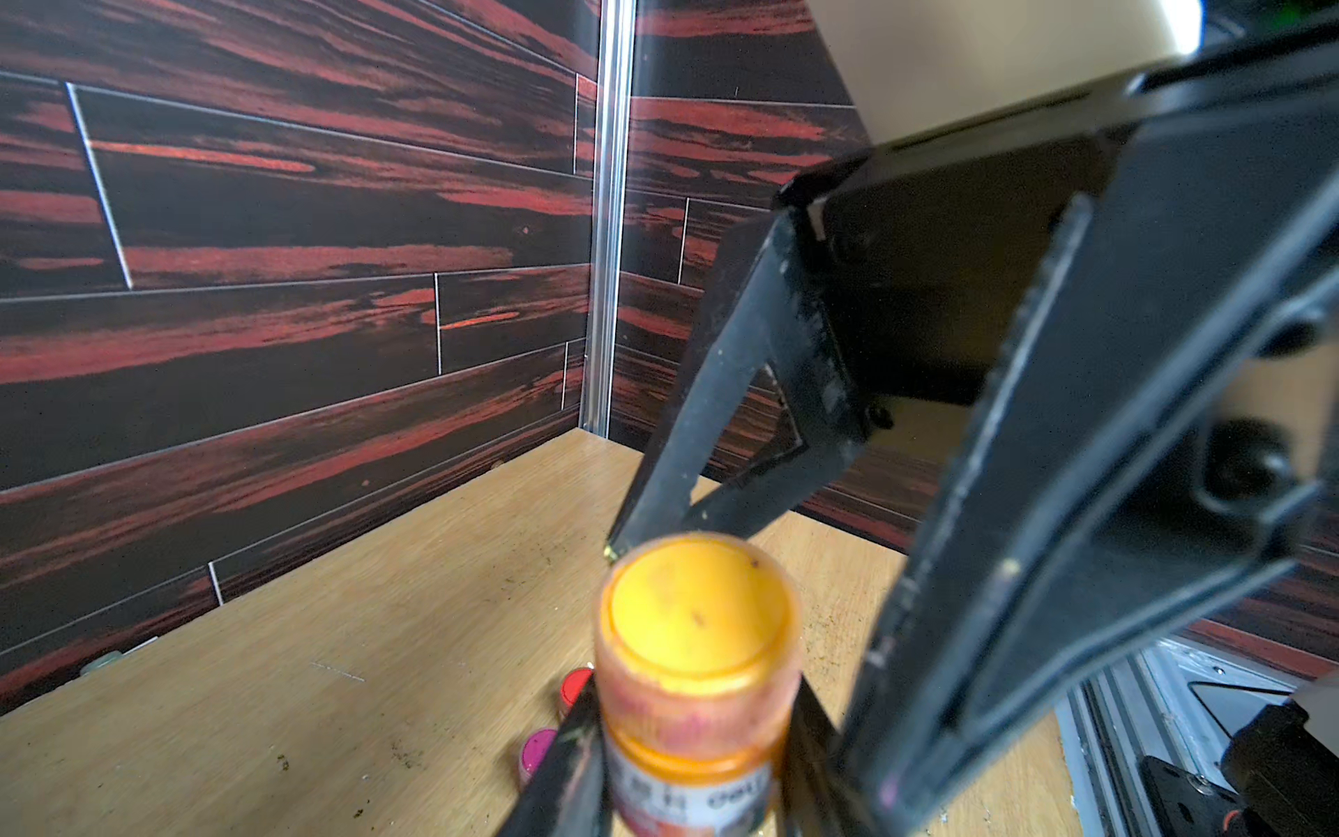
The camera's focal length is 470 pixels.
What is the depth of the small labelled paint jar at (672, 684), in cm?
6.8
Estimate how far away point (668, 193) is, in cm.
66.0
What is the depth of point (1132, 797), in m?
0.378
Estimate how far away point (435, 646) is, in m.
0.405
